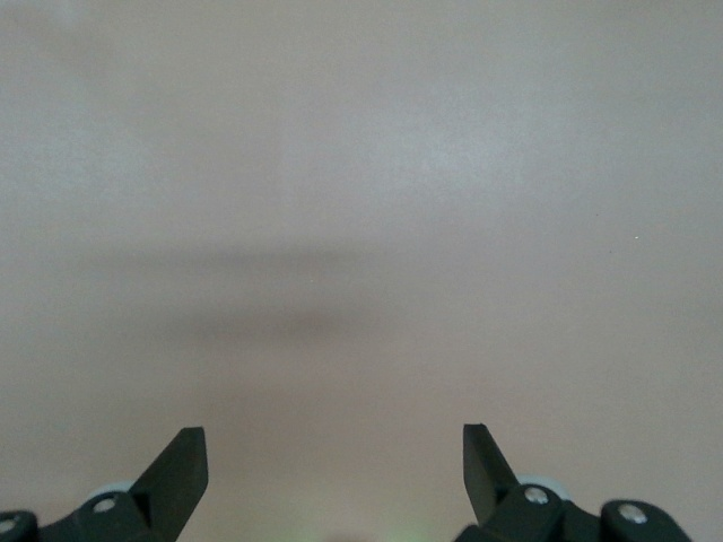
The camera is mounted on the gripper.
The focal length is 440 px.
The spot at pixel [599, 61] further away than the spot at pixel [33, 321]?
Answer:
no
